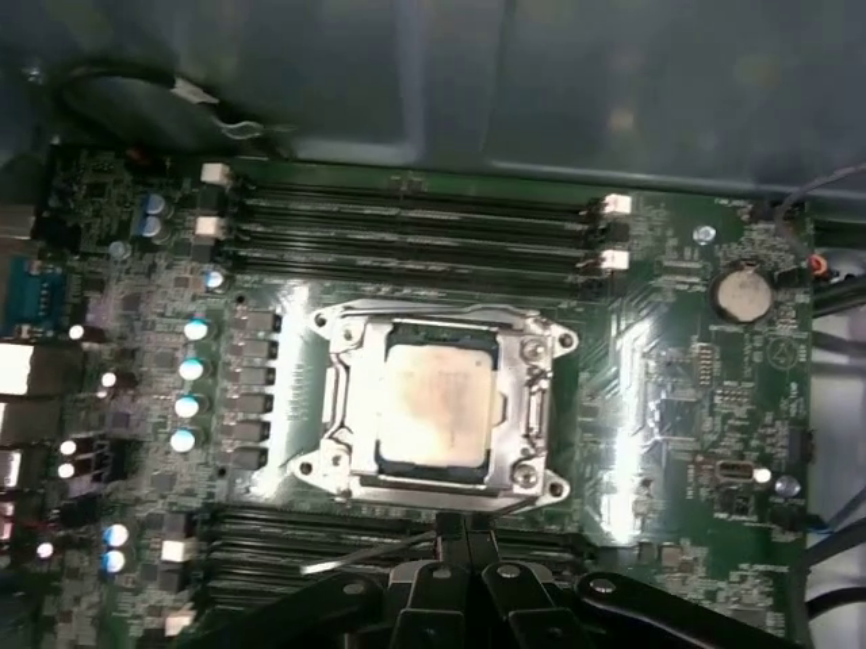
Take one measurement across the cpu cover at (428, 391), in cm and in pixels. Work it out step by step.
Real span ≈ 7.6 cm
Endpoints: (421, 507), (434, 305)
Apparent span = √((434 - 421)² + (507 - 305)²) = 202 px
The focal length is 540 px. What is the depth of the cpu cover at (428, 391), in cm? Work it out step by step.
Depth = focal length × real span / apparent span = 540 × 7.6 / 202 = 20.3 cm
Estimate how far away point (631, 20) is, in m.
0.120
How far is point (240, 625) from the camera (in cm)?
9.2
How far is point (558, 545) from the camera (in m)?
0.196
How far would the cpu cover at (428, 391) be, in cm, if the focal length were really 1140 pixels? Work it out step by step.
Depth = focal length × real span / apparent span = 1140 × 7.6 / 202 = 42.9 cm
